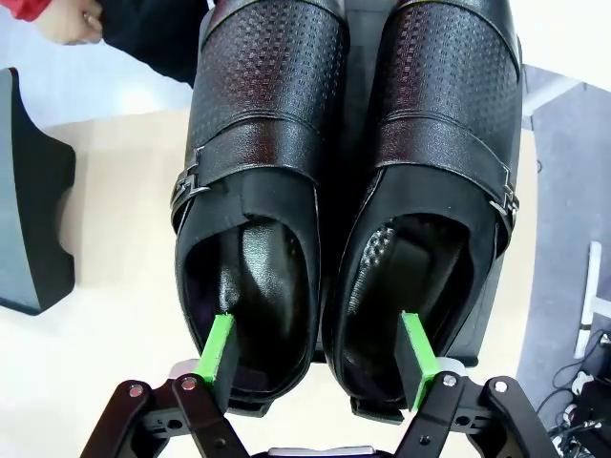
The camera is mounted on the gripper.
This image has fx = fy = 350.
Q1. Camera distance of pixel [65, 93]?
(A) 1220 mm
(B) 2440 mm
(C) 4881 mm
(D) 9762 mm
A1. (A) 1220 mm

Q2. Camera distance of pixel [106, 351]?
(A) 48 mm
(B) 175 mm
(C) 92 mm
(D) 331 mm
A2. (D) 331 mm

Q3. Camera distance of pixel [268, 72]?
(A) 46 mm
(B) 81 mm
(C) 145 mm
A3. (C) 145 mm

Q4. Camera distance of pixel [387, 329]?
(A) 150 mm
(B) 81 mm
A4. (A) 150 mm

